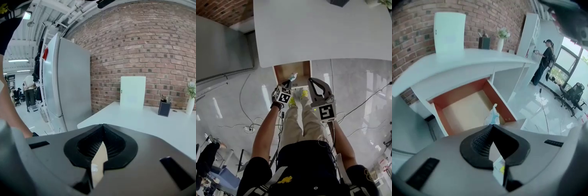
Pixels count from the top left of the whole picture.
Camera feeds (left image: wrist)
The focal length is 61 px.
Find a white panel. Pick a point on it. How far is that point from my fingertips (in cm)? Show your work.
Where the fingertips would meet: pixel (101, 122), depth ≈ 10.7 cm
White panel: pixel (133, 92), depth ≈ 57.3 cm
Forward = object depth − fingertip depth = 57.3 − 10.7 = 46.6 cm
Right of the fingertips ≈ 28.7 cm
Down from the fingertips ≈ -7.0 cm
Straight-line distance = √(forward² + right² + down²) = √(46.6² + 28.7² + (-7.0)²) = 55.2 cm
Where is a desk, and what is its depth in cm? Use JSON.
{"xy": [157, 127], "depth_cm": 29.6}
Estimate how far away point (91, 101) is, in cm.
97.4
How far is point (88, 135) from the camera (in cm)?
6.7
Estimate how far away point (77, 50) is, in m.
0.618
